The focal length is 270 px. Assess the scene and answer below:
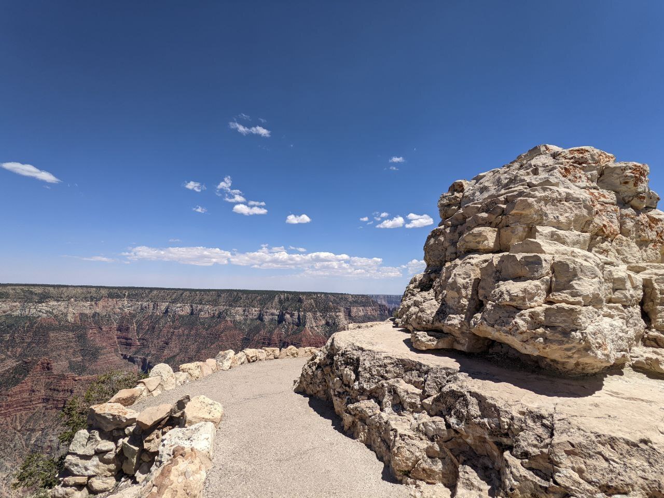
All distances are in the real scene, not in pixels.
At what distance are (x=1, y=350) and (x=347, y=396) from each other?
104m

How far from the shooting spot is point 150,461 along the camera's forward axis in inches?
441

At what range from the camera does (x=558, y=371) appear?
8.06 meters

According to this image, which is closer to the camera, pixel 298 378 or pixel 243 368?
pixel 298 378

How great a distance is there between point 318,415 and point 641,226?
1511 centimetres

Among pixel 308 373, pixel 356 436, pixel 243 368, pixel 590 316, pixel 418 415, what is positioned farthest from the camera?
pixel 243 368

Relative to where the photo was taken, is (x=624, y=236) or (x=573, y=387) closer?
(x=573, y=387)

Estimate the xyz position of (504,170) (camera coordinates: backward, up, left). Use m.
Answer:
(-13.49, 3.86, -8.47)

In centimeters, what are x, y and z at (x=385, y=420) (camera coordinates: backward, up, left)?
(-921, -576, -178)

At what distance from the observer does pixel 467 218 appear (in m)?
13.2

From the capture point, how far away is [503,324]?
8070 millimetres

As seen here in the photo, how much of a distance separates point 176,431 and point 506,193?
15.5m

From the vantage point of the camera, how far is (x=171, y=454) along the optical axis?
872cm

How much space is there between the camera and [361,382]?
1077 cm

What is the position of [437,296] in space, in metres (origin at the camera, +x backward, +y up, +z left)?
(-12.34, -2.13, -4.74)

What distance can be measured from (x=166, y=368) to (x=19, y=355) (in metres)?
93.0

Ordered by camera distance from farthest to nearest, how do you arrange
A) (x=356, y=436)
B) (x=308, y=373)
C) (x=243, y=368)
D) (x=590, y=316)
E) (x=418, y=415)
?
1. (x=243, y=368)
2. (x=308, y=373)
3. (x=356, y=436)
4. (x=418, y=415)
5. (x=590, y=316)

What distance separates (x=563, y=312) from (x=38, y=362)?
9301 cm

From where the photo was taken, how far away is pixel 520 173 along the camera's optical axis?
39.7 feet

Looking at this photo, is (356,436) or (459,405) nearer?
(459,405)

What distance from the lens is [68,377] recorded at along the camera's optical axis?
5753 cm

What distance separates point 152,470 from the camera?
8758 mm

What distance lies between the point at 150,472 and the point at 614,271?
16.3 m
